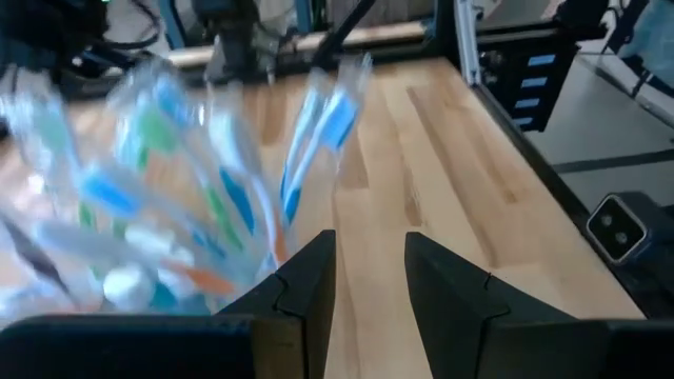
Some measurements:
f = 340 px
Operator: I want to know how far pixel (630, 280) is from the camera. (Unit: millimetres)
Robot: 268 millimetres
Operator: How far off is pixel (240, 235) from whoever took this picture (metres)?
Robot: 0.238 metres
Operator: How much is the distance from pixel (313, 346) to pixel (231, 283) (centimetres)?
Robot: 16.9 centimetres
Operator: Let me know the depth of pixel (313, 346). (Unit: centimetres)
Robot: 6.9 centimetres
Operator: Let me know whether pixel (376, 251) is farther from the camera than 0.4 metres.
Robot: Nope
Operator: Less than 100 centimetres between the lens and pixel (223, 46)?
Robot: Yep
